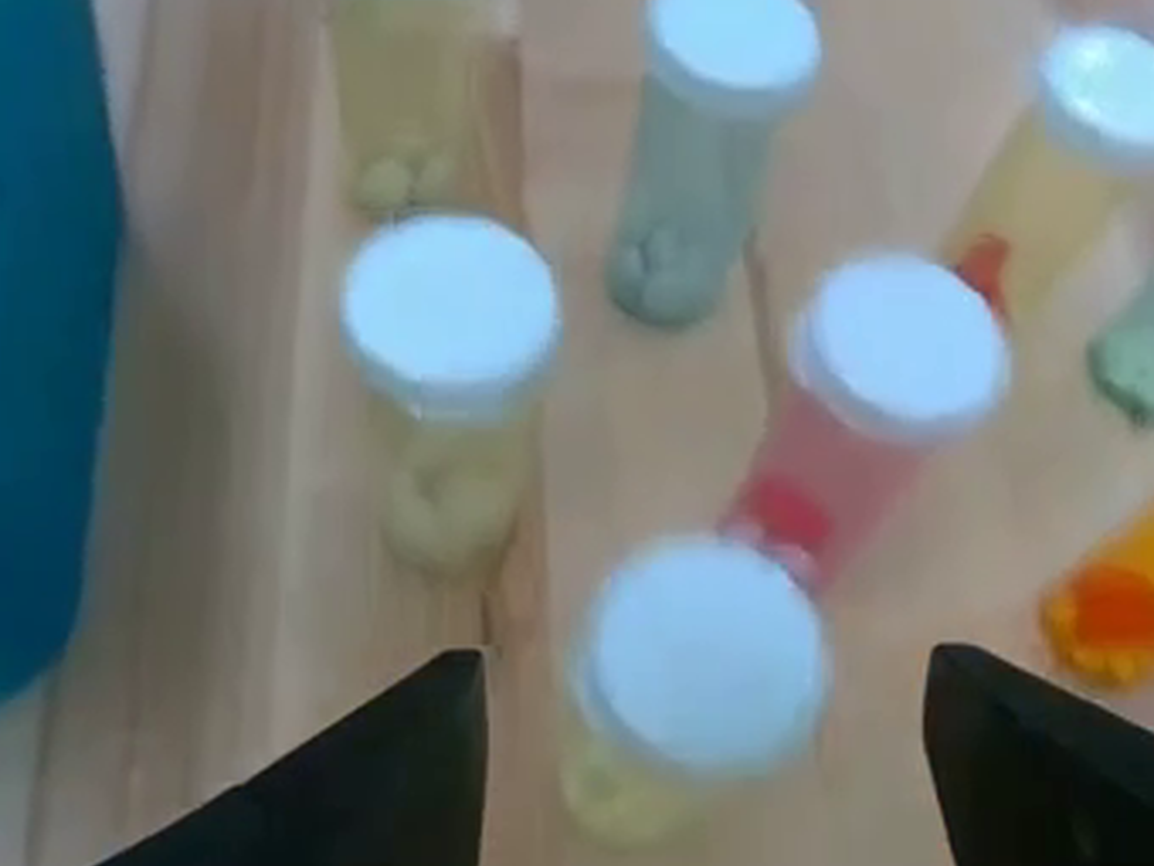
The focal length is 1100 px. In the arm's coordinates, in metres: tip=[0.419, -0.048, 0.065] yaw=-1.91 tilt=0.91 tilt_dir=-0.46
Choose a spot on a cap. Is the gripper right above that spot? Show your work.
Cap: at (704, 650)
Spot straight below the gripper: (701, 728)
Gap right in the image ≈ 0.000 m
Gap up in the image ≈ 0.009 m
Image right, in the arm's axes = (cos(yaw), sin(yaw)) = (cos(-1.91), sin(-1.91)) = (-0.333, -0.943)
Image up, in the arm's axes = (-sin(yaw), cos(yaw)) = (0.943, -0.333)
Move = gap right · image right + gap up · image up = 0.000 · (-0.333, -0.943) + 0.009 · (0.943, -0.333) = (0.008, -0.003) m
Target = tip + move = (0.419, -0.048) + (0.008, -0.003) = (0.427, -0.051) m
Distance to move = √(0.008² + (-0.003)²) = 0.009 m
Lined up (within 0.02 m)? 0.009 < 0.02, so yes
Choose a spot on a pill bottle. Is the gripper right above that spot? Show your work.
Pill bottle: at (734, 42)
Spot straight below the gripper: (701, 728)
Gap right in the image ≈ 0.008 m
Gap up in the image ≈ 0.107 m
Image right, in the arm's axes = (cos(yaw), sin(yaw)) = (cos(-1.91), sin(-1.91)) = (-0.333, -0.943)
Image up, in the arm's axes = (-sin(yaw), cos(yaw)) = (0.943, -0.333)
Move = gap right · image right + gap up · image up = 0.008 · (-0.333, -0.943) + 0.107 · (0.943, -0.333) = (0.098, -0.043) m
Target = tip + move = (0.419, -0.048) + (0.098, -0.043) = (0.517, -0.091) m
Distance to move = √(0.098² + (-0.043)²) = 0.107 m
Lined up (within 0.02 m)? 0.107 ≥ 0.02, so no
